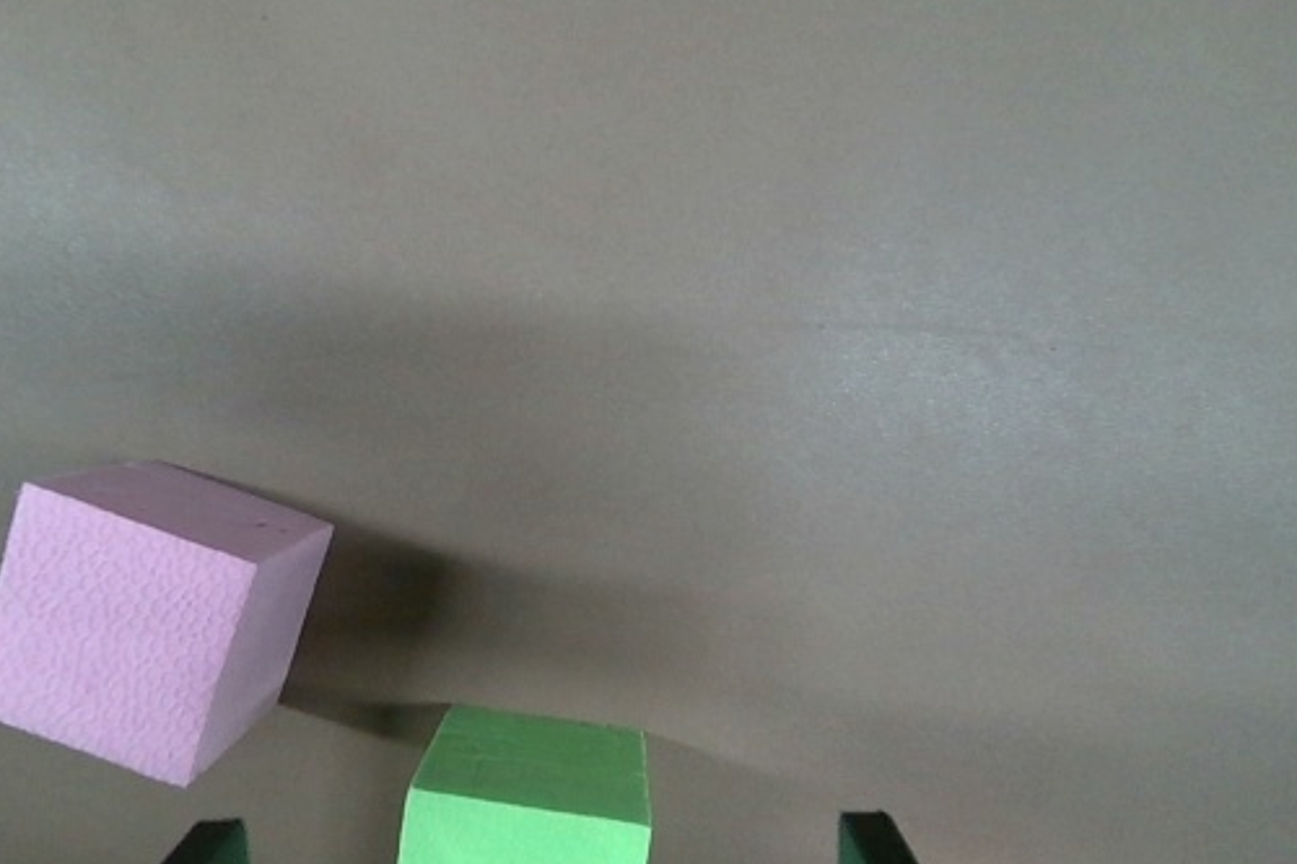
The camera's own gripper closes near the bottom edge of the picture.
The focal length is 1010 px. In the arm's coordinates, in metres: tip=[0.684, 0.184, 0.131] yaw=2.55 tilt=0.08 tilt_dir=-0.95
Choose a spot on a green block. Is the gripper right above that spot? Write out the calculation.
Green block: pixel (530, 816)
Spot straight below the gripper: (605, 625)
Offset right in the picture: about -0.015 m
Offset up in the picture: about -0.034 m
Picture right, in the arm's axes = (cos(yaw), sin(yaw)) = (cos(2.55), sin(2.55)) = (-0.830, 0.558)
Picture up, in the arm's axes = (-sin(yaw), cos(yaw)) = (-0.558, -0.830)
Move = offset right * picture right + offset up * picture up = -0.015 * (-0.830, 0.558) + (-0.034) * (-0.558, -0.830) = (0.031, 0.020) m
New position = tip + move = (0.684, 0.184) + (0.031, 0.020) = (0.715, 0.204) m
Length of the move = sqrt(0.031^2 + 0.020^2) = 0.037 m
Lined up (within 0.02 m)? 0.037 >= 0.02, so no
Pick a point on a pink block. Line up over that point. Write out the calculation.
Pink block: pixel (154, 587)
Spot straight below the gripper: (605, 625)
Offset right in the picture: about -0.103 m
Offset up in the picture: about 0.024 m
Picture right, in the arm's axes = (cos(yaw), sin(yaw)) = (cos(2.55), sin(2.55)) = (-0.830, 0.558)
Picture up, in the arm's axes = (-sin(yaw), cos(yaw)) = (-0.558, -0.830)
Move = offset right * picture right + offset up * picture up = -0.103 * (-0.830, 0.558) + 0.024 * (-0.558, -0.830) = (0.072, -0.077) m
New position = tip + move = (0.684, 0.184) + (0.072, -0.077) = (0.756, 0.107) m
Length of the move = sqrt(0.072^2 + (-0.077)^2) = 0.105 m
Already lined up (within 0.02 m)? 0.105 >= 0.02, so no
